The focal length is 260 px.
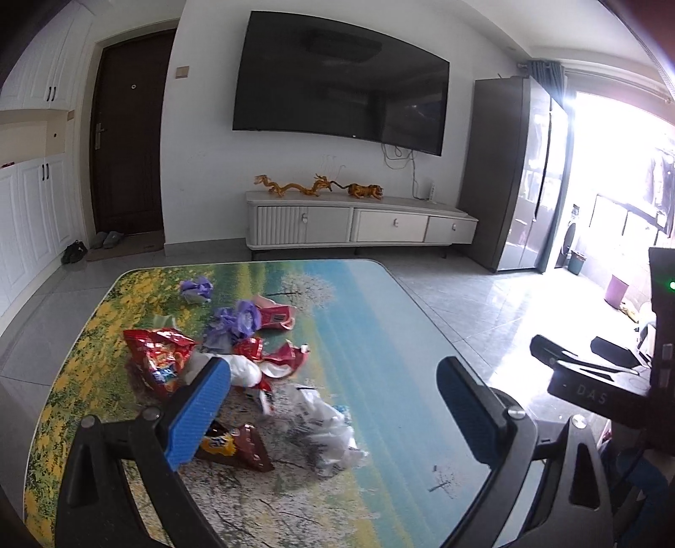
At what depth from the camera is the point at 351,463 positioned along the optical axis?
0.588ft

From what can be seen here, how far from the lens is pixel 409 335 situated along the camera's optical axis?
0.365m

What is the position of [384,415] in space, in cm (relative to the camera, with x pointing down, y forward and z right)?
(13.8, 24.3, 5.2)

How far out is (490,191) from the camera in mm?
1787

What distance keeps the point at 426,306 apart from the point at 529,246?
155.4 centimetres

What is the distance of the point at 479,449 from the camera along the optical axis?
0.201ft

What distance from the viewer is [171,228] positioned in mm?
1478

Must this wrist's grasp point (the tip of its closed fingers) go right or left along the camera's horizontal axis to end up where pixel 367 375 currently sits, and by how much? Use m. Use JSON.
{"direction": "right", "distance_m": 0.040}

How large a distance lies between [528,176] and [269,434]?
2286 millimetres

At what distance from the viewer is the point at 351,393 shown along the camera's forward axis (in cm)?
26.7

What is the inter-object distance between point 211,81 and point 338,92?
2.698ft

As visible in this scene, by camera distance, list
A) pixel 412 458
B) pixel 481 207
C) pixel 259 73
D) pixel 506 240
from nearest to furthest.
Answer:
pixel 412 458
pixel 259 73
pixel 506 240
pixel 481 207

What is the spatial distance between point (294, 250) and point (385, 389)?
4.906 ft

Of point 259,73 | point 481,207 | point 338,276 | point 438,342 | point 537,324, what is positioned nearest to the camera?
point 438,342

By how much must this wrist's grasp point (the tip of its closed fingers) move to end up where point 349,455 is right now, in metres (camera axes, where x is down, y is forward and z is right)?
(0.106, 0.049, 0.013)

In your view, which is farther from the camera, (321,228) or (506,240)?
(506,240)

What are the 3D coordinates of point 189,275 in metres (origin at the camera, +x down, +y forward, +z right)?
(-0.016, 0.447, -0.280)

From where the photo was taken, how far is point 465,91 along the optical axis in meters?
1.605

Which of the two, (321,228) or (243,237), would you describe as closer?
(321,228)

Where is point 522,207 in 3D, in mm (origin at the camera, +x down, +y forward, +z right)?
(-625, 1628, 1535)

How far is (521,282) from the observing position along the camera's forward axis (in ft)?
6.016

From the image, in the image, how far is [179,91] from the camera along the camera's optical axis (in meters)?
1.049

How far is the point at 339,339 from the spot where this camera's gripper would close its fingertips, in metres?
0.218

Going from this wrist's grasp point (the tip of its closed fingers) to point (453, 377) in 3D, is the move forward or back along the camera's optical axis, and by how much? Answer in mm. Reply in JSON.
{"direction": "back", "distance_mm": 43}

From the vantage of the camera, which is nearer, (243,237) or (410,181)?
(243,237)

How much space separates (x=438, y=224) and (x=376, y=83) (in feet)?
3.730

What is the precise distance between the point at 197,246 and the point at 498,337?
6.279 ft
